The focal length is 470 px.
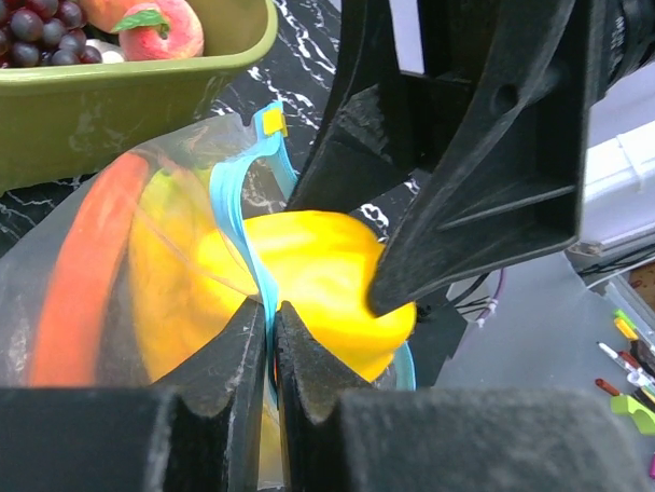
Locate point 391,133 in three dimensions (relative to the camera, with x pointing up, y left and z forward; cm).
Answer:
(5.4, -3.0, 22.7)

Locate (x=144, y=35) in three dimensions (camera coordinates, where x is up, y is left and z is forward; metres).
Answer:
(0.171, 0.148, 0.363)

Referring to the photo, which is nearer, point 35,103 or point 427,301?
point 35,103

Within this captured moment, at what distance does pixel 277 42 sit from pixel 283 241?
0.51 m

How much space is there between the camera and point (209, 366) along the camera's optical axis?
0.09 metres

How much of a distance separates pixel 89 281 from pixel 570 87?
19.2 centimetres

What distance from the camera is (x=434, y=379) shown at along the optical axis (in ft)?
1.74

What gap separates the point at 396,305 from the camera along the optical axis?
171mm

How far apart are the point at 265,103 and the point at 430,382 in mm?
371

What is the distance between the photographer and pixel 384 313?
0.17m

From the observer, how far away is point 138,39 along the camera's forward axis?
36.3cm

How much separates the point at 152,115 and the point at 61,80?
0.10 metres

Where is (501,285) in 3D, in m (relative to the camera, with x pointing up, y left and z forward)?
(-0.054, -0.234, 0.661)

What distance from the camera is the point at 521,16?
13.8cm

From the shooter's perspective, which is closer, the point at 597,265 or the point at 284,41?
the point at 284,41

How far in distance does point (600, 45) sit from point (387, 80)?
9.0 cm

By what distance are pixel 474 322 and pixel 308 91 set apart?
1.192 feet

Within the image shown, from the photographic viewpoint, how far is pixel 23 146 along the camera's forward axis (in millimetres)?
274

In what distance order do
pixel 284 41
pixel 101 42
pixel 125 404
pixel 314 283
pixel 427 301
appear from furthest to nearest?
pixel 284 41 → pixel 427 301 → pixel 101 42 → pixel 314 283 → pixel 125 404

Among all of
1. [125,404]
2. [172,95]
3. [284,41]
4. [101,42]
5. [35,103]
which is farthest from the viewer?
[284,41]

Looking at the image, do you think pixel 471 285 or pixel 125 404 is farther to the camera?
pixel 471 285

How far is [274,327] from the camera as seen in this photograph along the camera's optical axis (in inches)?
4.95

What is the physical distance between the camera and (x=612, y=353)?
2.506 ft
